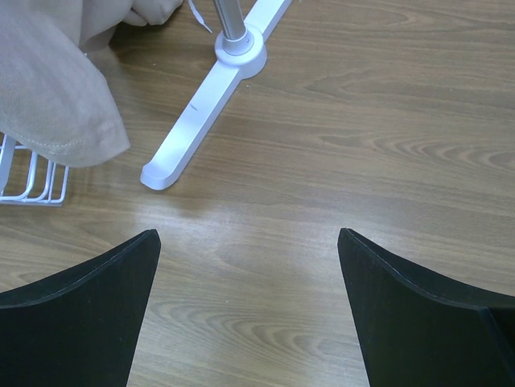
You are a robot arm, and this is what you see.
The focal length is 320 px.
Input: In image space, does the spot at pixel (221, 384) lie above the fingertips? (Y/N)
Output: N
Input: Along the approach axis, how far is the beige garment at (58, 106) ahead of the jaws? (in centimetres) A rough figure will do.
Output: Roughly 8 centimetres
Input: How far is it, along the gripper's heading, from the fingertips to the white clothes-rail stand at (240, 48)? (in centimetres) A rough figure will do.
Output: Roughly 26 centimetres
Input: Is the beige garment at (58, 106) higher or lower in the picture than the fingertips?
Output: Higher
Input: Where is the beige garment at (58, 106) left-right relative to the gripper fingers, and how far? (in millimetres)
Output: 112 millimetres left
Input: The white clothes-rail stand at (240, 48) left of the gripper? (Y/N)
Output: Y
